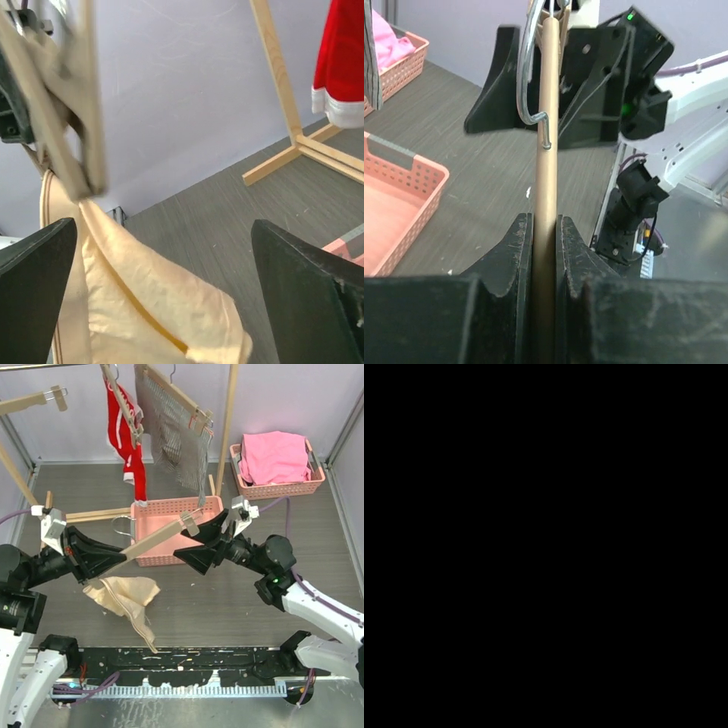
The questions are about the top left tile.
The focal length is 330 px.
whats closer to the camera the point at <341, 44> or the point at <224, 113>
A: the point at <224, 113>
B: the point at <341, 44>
B
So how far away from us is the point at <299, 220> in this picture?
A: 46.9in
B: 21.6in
B
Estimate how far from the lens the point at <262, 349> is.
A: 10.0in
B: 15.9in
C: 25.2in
B
